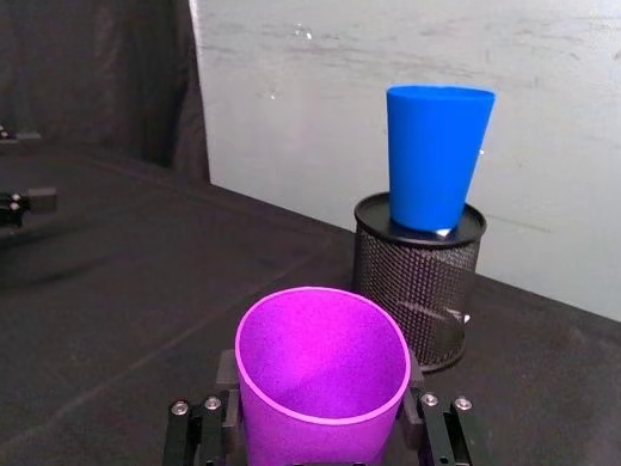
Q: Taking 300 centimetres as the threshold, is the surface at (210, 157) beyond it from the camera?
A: No
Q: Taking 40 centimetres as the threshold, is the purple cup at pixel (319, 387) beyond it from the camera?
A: No
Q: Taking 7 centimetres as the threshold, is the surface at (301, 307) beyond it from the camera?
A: Yes
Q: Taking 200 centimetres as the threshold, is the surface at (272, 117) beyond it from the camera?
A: No
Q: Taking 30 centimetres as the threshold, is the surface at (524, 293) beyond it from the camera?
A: Yes
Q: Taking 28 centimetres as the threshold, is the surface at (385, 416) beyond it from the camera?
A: No
